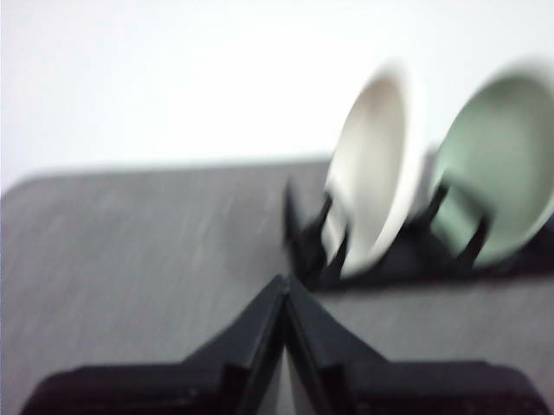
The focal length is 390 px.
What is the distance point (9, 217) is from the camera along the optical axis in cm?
57.1

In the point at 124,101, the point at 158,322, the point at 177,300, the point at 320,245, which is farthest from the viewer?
the point at 124,101

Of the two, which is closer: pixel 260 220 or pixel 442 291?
pixel 442 291

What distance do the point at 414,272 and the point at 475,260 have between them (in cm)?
6.6

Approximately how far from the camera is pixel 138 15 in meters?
0.64

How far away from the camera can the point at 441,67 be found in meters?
0.73

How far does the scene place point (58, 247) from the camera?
0.49m

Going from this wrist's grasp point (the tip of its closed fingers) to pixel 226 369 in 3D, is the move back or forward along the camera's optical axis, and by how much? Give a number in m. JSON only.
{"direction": "back", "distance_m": 0.065}

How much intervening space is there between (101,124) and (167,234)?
0.31 m

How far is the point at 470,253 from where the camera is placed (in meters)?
0.41

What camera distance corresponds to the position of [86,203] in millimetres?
610

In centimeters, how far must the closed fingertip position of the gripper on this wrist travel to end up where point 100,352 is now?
28.8

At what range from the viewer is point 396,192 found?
0.32 meters

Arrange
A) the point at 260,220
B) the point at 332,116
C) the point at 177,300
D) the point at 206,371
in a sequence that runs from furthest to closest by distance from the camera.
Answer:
the point at 332,116 > the point at 260,220 > the point at 177,300 > the point at 206,371

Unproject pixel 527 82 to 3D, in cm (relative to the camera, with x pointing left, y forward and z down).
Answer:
(-24.0, 38.9, -12.4)

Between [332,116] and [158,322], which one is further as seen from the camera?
[332,116]

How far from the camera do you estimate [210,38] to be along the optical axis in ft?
2.17

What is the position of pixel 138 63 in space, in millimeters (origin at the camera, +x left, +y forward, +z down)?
(246, 669, -245)

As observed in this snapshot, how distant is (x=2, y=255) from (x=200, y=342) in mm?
304

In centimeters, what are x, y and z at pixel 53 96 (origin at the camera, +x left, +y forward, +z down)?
(39.5, 67.8, -19.2)

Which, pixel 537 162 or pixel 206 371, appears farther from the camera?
pixel 537 162

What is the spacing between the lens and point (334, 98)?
734 mm

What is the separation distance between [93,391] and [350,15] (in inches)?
28.47

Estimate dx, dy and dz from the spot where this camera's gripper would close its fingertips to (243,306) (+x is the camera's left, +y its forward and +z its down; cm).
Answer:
(4.1, 27.0, 6.9)

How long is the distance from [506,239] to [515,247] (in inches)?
0.69

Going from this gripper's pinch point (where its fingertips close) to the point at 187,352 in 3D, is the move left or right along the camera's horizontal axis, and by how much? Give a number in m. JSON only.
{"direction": "left", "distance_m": 0.084}

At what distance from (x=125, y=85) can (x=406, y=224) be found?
52.2cm
